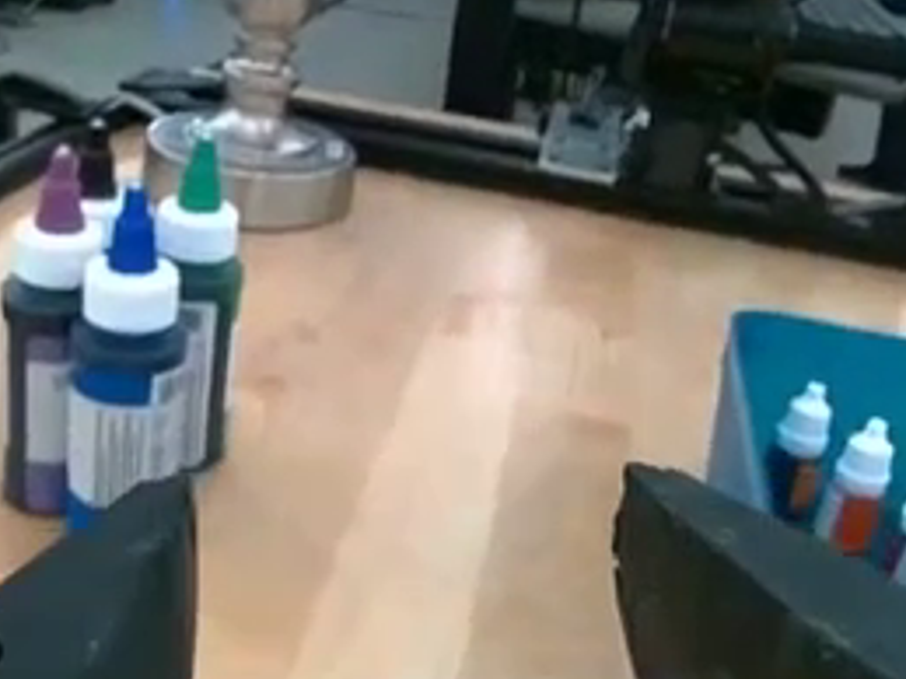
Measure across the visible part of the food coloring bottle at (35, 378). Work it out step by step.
Actual size ≈ 11.6 cm
Edges: (20, 505), (63, 148)
Size in pixels = √((63 − 20)² + (505 − 148)²) = 360 px
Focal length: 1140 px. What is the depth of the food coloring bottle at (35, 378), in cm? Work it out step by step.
Distance from the camera = focal length × actual size / size in pixels = 1140 × 11.6 / 360 = 36.7 cm
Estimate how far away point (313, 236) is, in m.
0.62
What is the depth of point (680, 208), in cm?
69.8
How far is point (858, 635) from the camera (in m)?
0.07
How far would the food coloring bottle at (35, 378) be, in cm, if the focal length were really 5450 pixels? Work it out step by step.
Distance from the camera = focal length × actual size / size in pixels = 5450 × 11.6 / 360 = 175.6 cm
